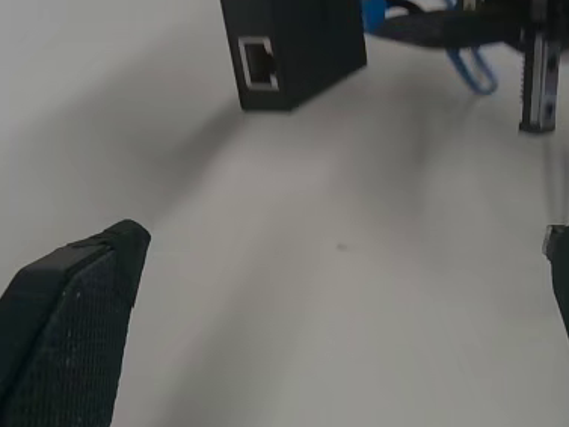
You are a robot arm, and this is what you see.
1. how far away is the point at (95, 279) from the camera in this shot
~8 cm
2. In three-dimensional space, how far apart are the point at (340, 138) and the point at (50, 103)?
~14 cm
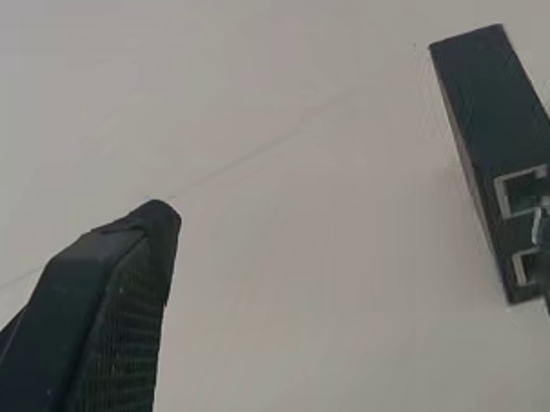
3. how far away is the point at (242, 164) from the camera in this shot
~27 cm
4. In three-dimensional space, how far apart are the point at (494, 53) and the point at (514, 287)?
~6 cm
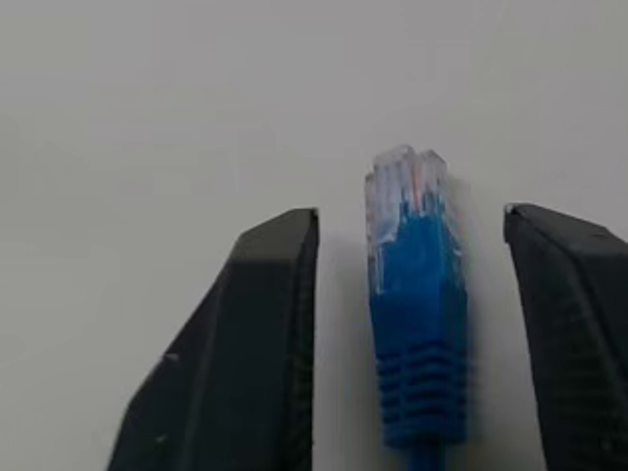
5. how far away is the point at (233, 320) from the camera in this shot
~7 cm
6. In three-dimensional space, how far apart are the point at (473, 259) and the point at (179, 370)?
~6 cm
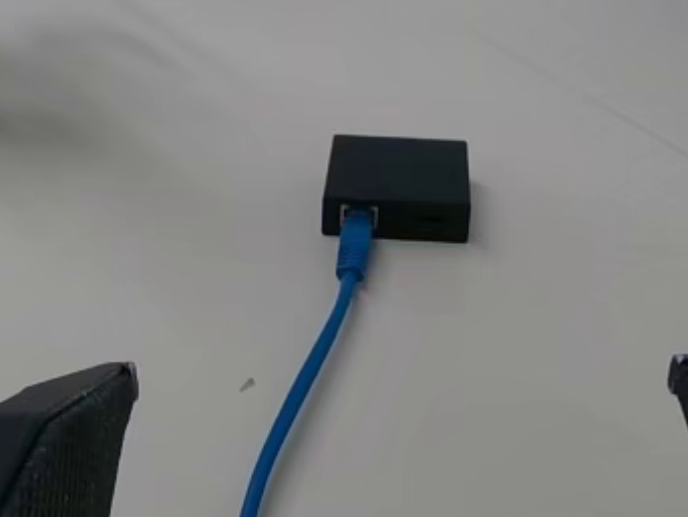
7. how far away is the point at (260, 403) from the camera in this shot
~23 cm
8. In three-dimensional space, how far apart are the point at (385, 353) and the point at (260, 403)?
~4 cm
